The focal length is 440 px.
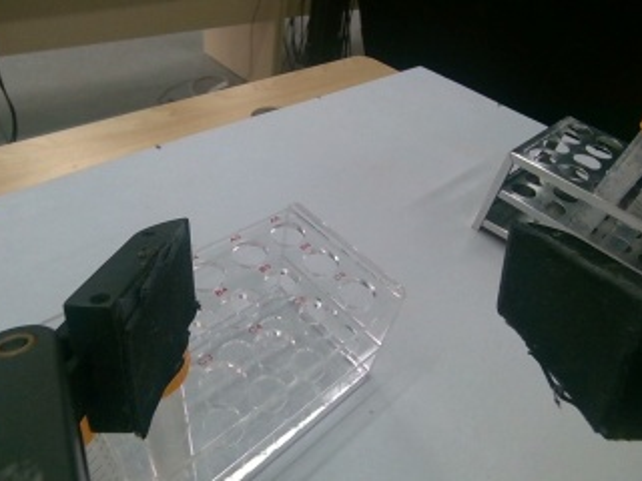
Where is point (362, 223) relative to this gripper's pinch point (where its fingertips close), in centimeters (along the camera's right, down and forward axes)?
(2.7, -1.5, 23.3)

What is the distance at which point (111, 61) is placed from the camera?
2068 mm

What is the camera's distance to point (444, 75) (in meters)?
1.293

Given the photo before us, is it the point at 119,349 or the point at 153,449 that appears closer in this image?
the point at 119,349

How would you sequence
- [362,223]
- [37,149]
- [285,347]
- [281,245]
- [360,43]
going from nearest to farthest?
[285,347]
[281,245]
[362,223]
[37,149]
[360,43]

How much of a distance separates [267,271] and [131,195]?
0.603 feet

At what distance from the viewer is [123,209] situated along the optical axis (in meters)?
0.317

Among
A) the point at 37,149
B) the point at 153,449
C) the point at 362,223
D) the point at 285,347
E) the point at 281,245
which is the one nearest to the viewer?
the point at 153,449

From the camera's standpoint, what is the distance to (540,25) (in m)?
1.011

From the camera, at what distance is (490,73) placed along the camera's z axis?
3.817 feet

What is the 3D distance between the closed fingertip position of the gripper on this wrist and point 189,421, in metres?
0.085

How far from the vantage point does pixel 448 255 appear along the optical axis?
1.090ft

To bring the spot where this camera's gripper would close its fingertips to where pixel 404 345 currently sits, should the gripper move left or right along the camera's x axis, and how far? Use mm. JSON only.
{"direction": "right", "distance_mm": 45}

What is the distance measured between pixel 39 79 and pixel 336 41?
4.381ft

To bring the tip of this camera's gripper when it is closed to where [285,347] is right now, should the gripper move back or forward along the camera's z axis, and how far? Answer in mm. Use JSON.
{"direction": "forward", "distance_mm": 62}

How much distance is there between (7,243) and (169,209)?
0.352ft

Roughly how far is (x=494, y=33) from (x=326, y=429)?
1.163m

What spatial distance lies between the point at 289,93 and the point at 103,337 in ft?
1.698

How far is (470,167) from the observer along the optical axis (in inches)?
16.93

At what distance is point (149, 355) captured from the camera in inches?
2.88

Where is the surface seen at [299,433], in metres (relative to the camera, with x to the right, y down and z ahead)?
(-0.011, 0.097, 0.218)

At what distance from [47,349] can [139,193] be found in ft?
0.969

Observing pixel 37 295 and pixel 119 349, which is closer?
pixel 119 349

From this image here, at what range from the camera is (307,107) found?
47.4cm

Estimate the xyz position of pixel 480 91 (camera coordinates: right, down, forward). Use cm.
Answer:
(43.8, -41.2, 121.7)

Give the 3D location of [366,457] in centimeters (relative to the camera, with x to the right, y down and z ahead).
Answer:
(2.2, 10.7, 21.4)
